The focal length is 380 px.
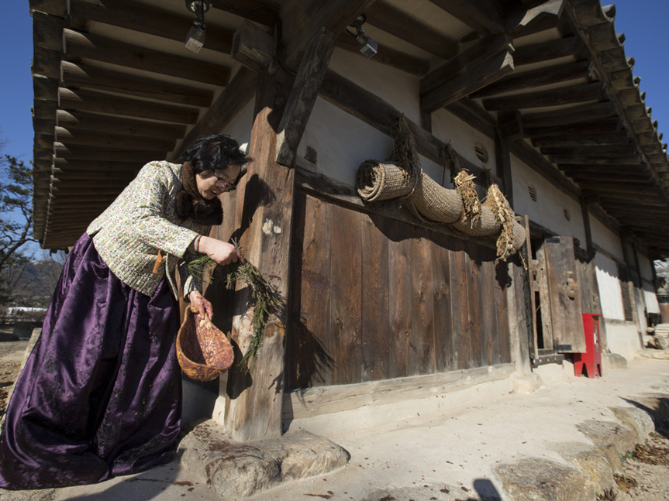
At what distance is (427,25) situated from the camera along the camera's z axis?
316 centimetres

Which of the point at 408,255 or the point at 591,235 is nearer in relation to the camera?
the point at 408,255

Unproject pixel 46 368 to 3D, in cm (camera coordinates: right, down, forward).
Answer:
(-119, 49, 162)

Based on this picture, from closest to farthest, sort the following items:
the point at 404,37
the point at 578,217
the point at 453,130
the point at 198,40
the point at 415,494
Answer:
the point at 415,494 → the point at 198,40 → the point at 404,37 → the point at 453,130 → the point at 578,217

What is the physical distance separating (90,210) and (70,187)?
1.44m

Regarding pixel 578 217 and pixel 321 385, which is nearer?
pixel 321 385

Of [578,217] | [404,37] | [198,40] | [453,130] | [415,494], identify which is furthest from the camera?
[578,217]

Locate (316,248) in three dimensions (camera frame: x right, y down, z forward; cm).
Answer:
(-11, -1, 247)

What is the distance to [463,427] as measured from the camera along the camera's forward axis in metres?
2.61

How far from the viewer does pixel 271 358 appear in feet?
6.71

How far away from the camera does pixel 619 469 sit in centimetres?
232

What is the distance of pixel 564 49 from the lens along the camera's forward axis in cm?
317

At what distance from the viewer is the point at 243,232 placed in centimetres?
228

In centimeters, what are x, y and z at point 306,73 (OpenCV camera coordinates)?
(-16, -102, 220)

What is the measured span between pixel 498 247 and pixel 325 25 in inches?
111

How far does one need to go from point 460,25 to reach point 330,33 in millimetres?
1610

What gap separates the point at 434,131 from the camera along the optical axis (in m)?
3.80

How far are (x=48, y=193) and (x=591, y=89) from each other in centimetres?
672

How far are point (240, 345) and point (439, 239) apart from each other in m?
2.10

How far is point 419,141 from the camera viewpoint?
3.51 metres

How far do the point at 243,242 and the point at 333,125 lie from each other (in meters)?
1.14

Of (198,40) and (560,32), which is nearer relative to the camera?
(198,40)

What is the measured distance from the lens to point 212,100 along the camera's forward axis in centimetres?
337
